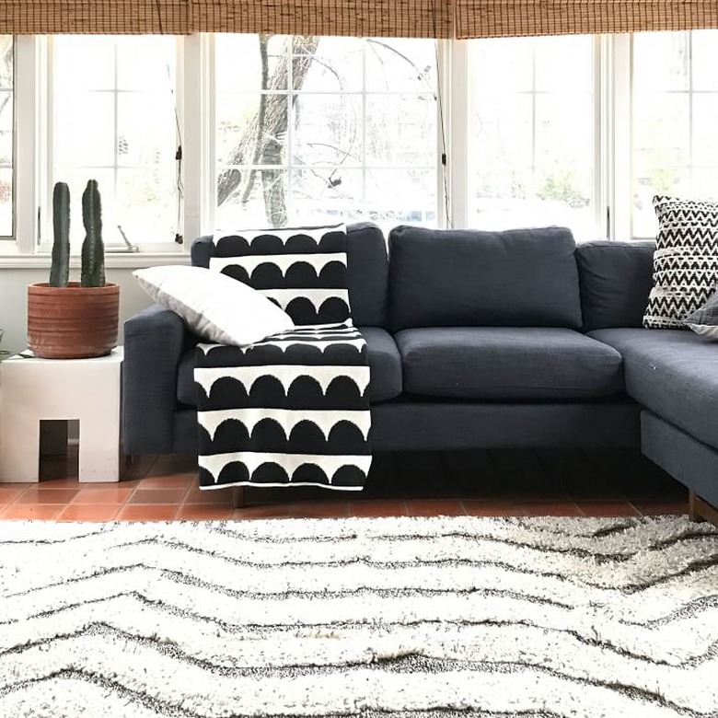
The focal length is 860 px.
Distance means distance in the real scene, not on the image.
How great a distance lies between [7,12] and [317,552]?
275 cm

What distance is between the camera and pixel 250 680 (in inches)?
63.4

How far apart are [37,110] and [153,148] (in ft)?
1.69

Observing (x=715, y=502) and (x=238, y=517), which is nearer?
(x=715, y=502)

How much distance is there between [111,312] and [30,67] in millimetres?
1278

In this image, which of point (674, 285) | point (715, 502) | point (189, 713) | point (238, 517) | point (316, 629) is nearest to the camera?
point (189, 713)

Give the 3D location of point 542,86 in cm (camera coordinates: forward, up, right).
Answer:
(398, 127, 85)

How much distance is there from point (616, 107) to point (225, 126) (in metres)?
1.78

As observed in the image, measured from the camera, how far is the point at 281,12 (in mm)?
3713

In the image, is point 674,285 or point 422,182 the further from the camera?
point 422,182

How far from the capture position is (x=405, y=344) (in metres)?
2.98

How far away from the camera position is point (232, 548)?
237cm

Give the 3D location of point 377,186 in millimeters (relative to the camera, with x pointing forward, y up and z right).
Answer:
(3963, 798, 87)

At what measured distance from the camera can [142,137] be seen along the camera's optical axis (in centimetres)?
387

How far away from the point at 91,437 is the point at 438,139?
79.7 inches

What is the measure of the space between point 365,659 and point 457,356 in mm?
1340

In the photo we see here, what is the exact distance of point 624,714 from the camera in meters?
1.48

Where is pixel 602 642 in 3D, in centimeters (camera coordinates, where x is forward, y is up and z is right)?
(177, -59, 50)

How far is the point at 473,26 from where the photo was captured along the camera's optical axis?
3740 millimetres

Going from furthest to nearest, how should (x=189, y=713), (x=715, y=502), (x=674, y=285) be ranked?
(x=674, y=285) → (x=715, y=502) → (x=189, y=713)

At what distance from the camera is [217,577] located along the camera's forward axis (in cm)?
214

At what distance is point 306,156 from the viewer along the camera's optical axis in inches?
155
